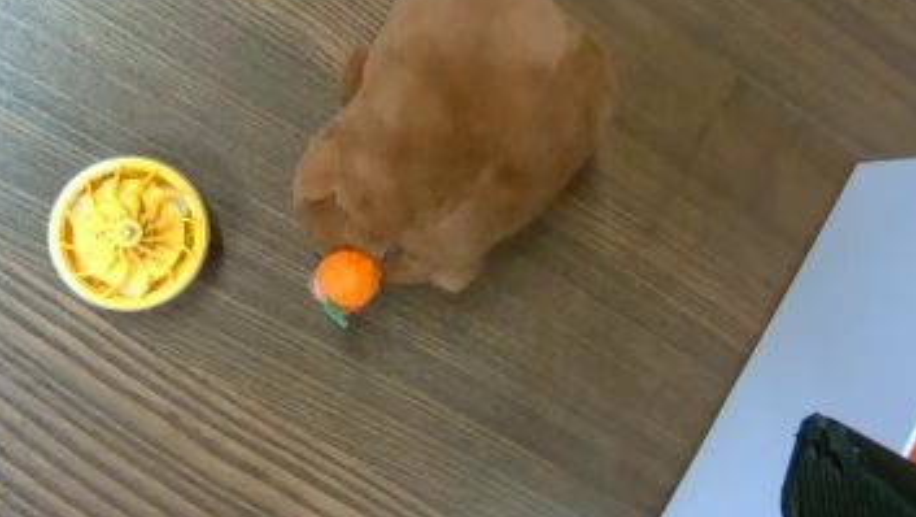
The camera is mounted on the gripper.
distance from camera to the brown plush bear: 24.8 centimeters.
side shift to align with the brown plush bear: Right: 1.9 centimeters.
